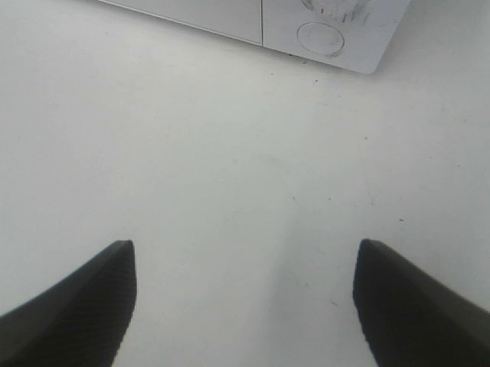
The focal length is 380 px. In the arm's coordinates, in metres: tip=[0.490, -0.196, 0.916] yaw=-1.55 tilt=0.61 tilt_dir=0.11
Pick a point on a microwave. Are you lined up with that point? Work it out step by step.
Microwave: at (344, 34)
Going straight down, the gripper lands at: (252, 265)
Gap right in the picture ≈ 0.067 m
Gap up in the picture ≈ 0.163 m
Picture right, in the arm's axes = (cos(yaw), sin(yaw)) = (cos(-1.55), sin(-1.55)) = (0.021, -1.000)
Picture up, in the arm's axes = (-sin(yaw), cos(yaw)) = (1.000, 0.021)
Move = gap right × picture right + gap up × picture up = 0.067 × (0.021, -1.000) + 0.163 × (1.000, 0.021) = (0.164, -0.064) m
Target = tip + move = (0.490, -0.196) + (0.164, -0.064) = (0.654, -0.260) m
Distance to move = √(0.164² + (-0.064)²) = 0.176 m
Lined up (within 0.02 m)? 0.176 ≥ 0.02, so no
